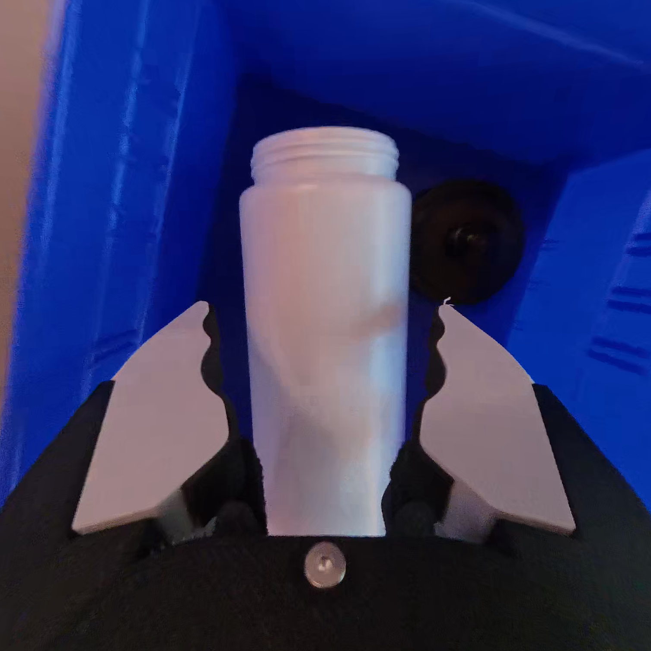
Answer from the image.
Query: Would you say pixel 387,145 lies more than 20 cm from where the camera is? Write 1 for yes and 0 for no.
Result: 0
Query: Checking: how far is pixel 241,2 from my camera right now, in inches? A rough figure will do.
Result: I'd estimate 5 in.
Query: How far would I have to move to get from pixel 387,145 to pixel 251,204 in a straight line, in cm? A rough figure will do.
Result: About 5 cm, straight-line.
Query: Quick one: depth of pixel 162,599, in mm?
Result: Around 46 mm.
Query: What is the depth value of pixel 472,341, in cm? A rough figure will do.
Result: Looks like 10 cm.
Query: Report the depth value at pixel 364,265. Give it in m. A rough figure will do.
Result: 0.12 m or so.
